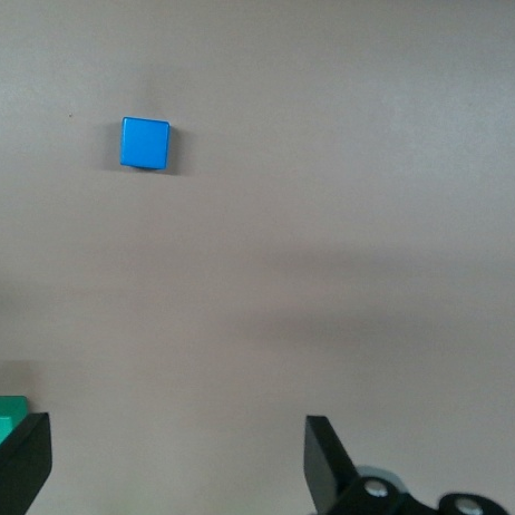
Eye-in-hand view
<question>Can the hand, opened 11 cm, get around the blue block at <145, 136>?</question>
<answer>Yep</answer>
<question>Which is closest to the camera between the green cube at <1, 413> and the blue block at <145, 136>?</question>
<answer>the blue block</answer>
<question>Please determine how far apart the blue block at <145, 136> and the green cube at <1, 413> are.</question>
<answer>They're about 15.2 in apart.</answer>
